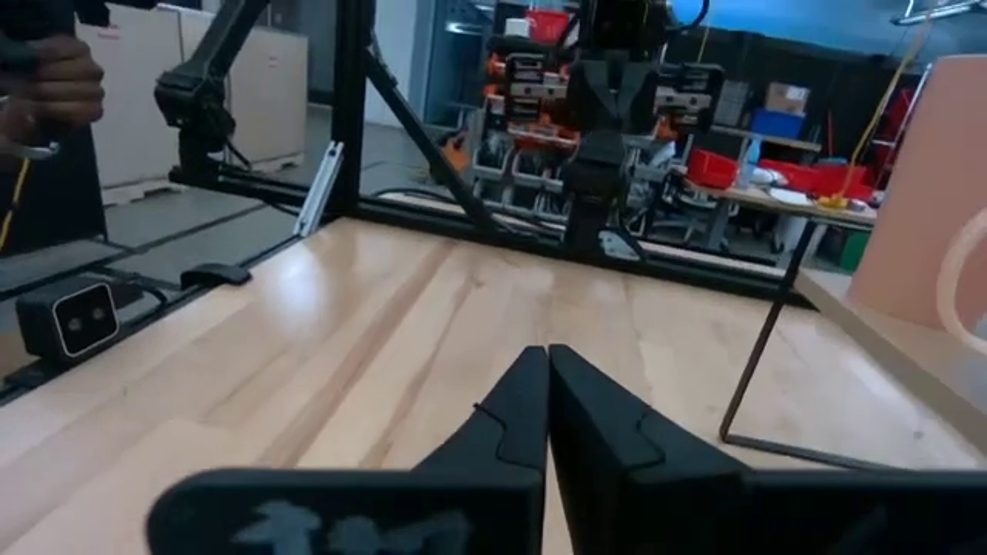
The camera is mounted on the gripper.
1. Could you work out how far sideways the hand must move to line up with the handle near (x=958, y=259)?
16 centimeters to the right.
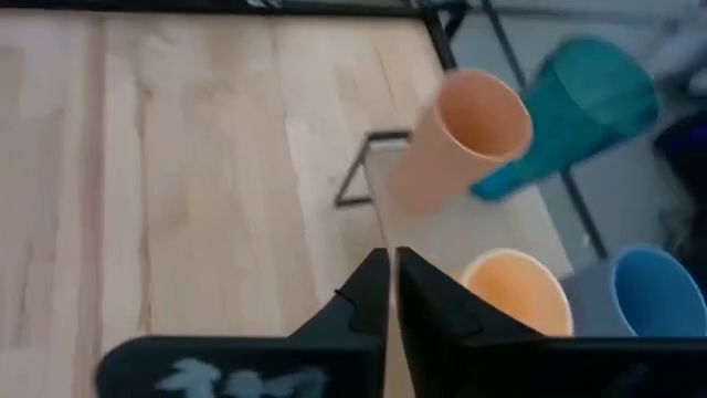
2. Could you work out how far sideways the hand must move to line up with the orange cup near (x=506, y=276)?
10 centimeters to the right.
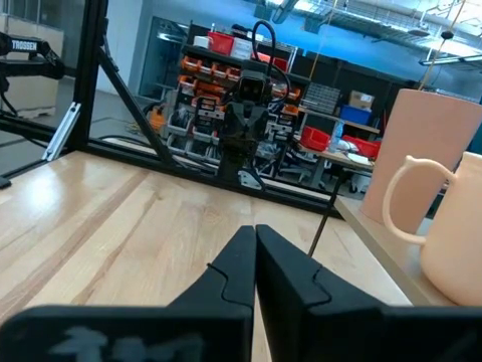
3. Could you work out how far sideways the hand must move to line up with the handle near (x=413, y=162)?
12 centimeters to the right.
